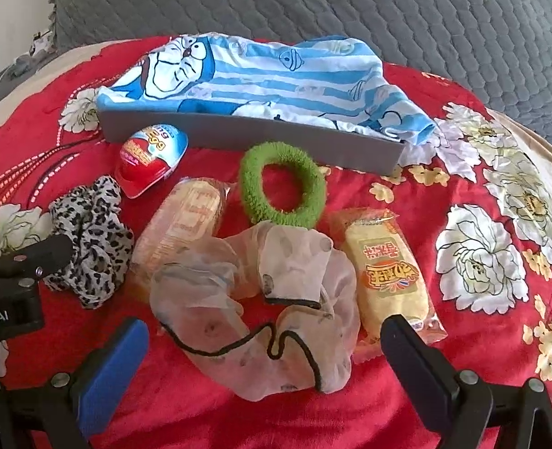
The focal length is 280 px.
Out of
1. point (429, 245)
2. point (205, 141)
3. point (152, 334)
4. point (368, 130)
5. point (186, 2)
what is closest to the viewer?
point (152, 334)

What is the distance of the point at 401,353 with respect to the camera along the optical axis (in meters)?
0.08

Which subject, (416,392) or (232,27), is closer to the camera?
(416,392)

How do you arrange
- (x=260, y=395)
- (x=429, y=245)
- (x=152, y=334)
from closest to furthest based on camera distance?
(x=260, y=395), (x=152, y=334), (x=429, y=245)

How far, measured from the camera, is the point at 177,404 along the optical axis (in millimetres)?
116

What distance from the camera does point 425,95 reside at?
1.217ft

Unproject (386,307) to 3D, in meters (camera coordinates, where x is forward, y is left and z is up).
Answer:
(0.134, -0.058, -0.042)

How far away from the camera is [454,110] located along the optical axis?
0.35 metres

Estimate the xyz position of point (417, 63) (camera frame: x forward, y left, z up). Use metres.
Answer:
(0.526, -0.338, 0.384)

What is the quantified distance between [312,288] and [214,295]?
0.136 feet

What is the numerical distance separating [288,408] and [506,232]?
0.806 ft

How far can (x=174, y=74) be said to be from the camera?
1.093ft

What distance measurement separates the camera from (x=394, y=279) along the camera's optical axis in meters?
0.14

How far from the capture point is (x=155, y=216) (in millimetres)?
165

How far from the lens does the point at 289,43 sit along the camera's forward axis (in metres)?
0.54

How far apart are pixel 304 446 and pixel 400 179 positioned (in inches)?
8.78

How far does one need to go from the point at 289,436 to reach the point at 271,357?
5.1 centimetres

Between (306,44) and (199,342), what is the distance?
0.42 meters

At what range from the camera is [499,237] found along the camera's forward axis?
0.647ft

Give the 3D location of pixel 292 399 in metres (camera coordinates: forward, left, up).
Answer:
(0.122, -0.009, -0.088)

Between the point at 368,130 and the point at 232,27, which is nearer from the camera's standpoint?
the point at 368,130

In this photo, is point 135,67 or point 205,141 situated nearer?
point 205,141

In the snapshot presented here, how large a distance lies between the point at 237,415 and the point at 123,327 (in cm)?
7.5
